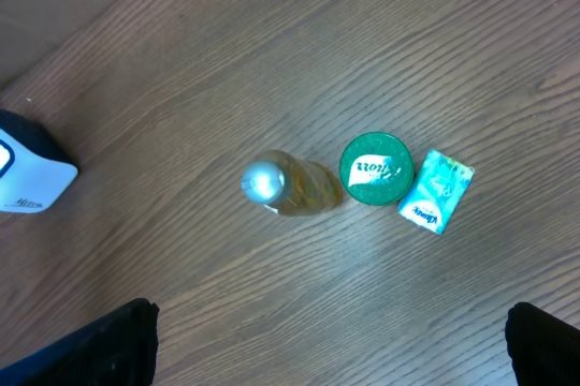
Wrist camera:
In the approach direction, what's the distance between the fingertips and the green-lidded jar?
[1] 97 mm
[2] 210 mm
[2]
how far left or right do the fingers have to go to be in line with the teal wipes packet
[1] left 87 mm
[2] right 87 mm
[2]
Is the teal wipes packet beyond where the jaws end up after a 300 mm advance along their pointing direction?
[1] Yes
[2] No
[2]
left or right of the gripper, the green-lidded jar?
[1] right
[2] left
[1]
